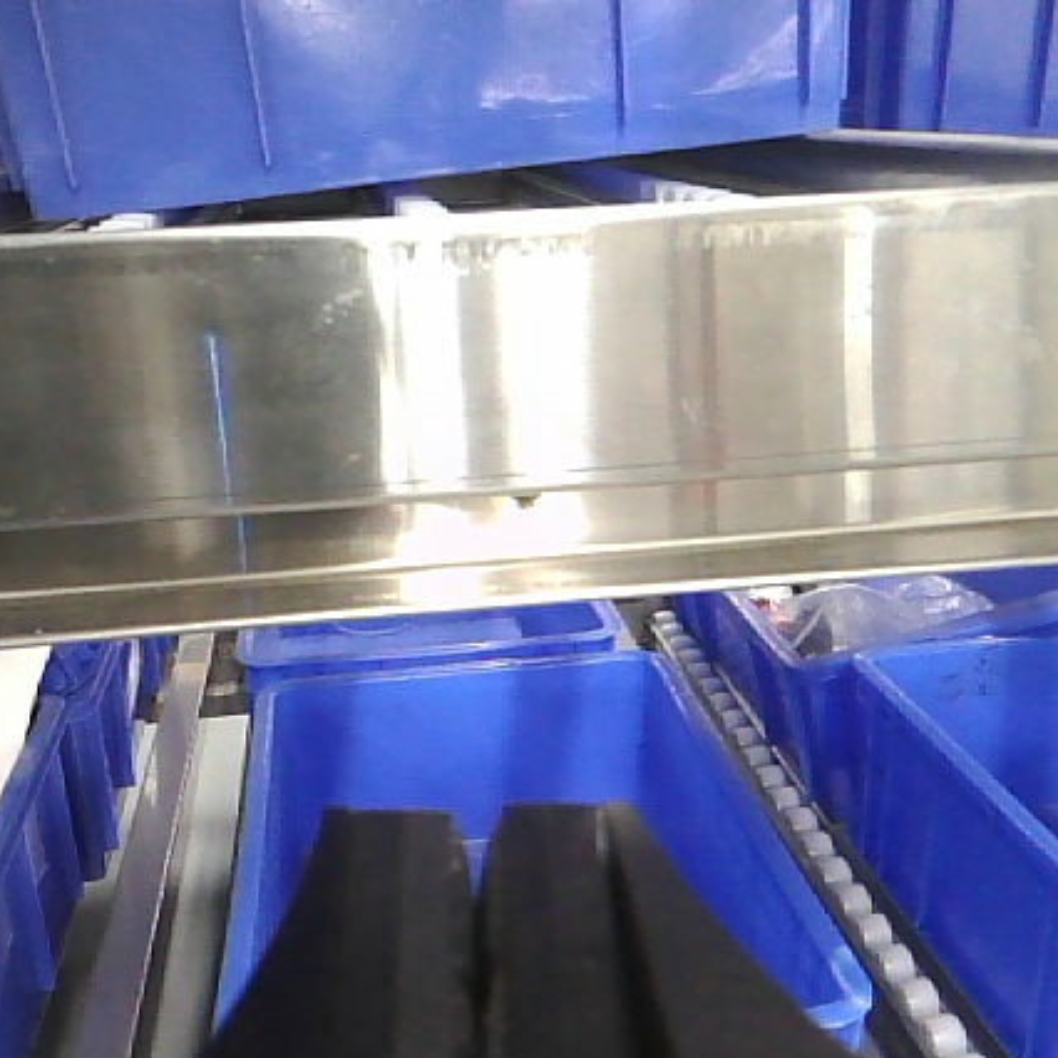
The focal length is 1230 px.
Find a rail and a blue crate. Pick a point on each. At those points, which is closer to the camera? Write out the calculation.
Rail: pixel (465, 401), depth ≈ 29.6 cm
Blue crate: pixel (485, 771), depth ≈ 97.2 cm
Comparison: 29.6 < 97.2
Closer: rail
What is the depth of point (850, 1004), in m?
0.66
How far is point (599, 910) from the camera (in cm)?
10.1
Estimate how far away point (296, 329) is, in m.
0.28
